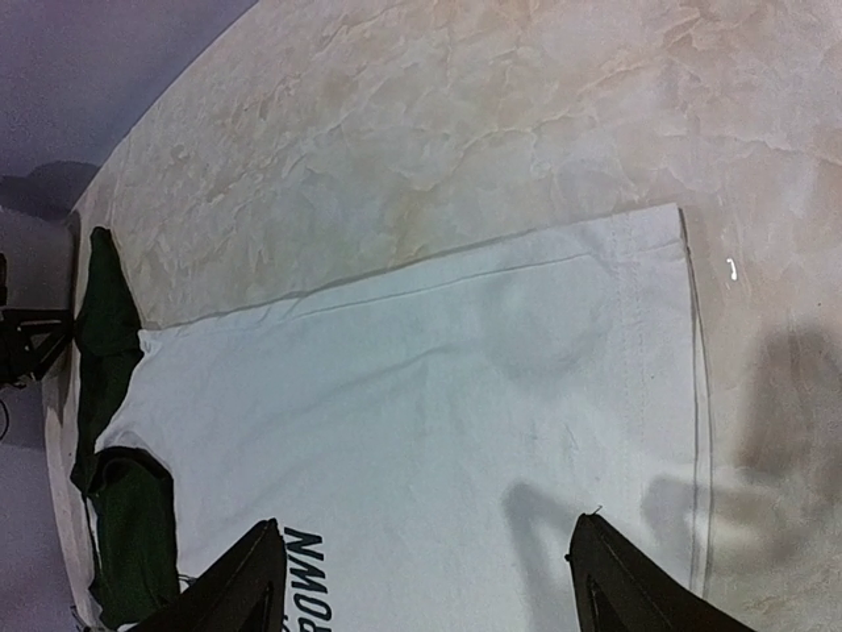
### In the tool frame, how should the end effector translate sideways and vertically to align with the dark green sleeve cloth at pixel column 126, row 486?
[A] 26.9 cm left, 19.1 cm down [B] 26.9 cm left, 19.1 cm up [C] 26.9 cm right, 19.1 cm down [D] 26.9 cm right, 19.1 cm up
A

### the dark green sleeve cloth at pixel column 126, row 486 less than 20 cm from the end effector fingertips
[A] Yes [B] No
B

